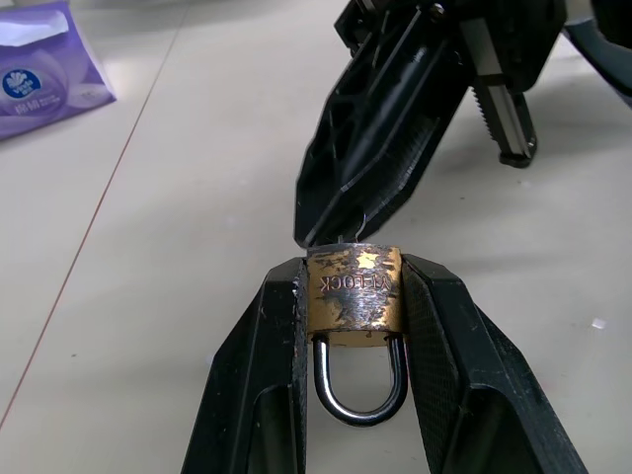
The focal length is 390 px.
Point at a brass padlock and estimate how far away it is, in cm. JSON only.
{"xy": [354, 300], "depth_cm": 8.7}
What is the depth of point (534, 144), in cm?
14.0
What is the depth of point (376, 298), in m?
0.087
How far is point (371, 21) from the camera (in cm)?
11.8
